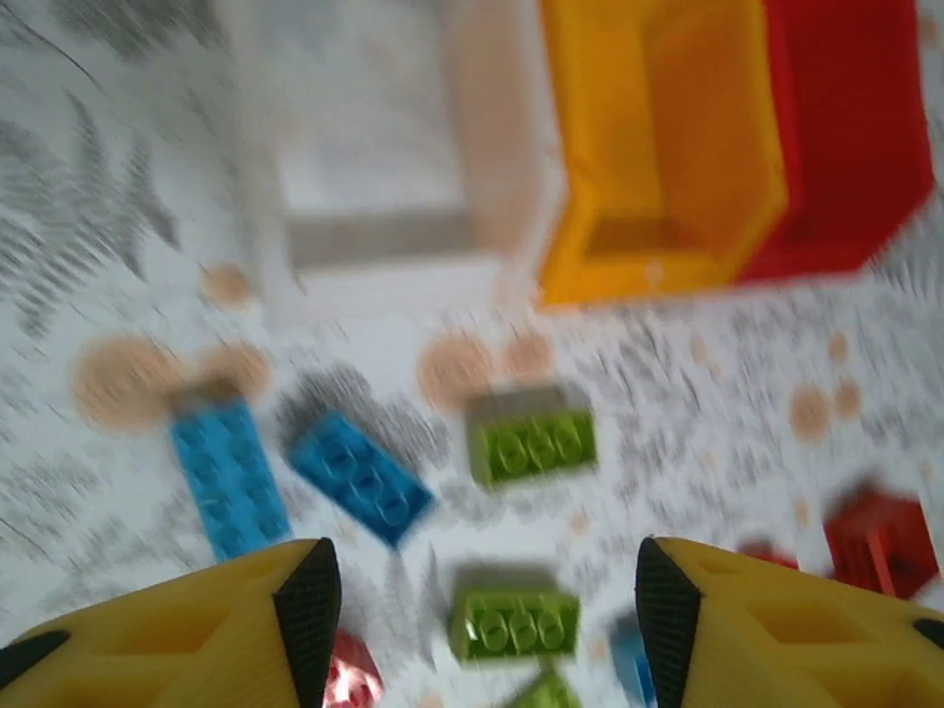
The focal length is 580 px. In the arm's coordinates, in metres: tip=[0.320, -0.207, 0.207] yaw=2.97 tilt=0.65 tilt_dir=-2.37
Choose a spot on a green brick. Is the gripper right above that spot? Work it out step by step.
Green brick: pixel (515, 621)
Spot straight below the gripper: (326, 458)
Error right in the picture ≈ 0.092 m
Error up in the picture ≈ -0.087 m
Picture right, in the arm's axes = (cos(yaw), sin(yaw)) = (cos(2.97), sin(2.97)) = (-0.985, 0.171)
Picture up, in the arm's axes = (-sin(yaw), cos(yaw)) = (-0.171, -0.985)
Move = error right × picture right + error up × picture up = 0.092 × (-0.985, 0.171) + (-0.087) × (-0.171, -0.985) = (-0.076, 0.101) m
Target = tip + move = (0.320, -0.207) + (-0.076, 0.101) = (0.244, -0.106) m
Distance to move = √((-0.076)² + 0.101²) = 0.126 m
Lined up (within 0.02 m)? 0.126 ≥ 0.02, so no
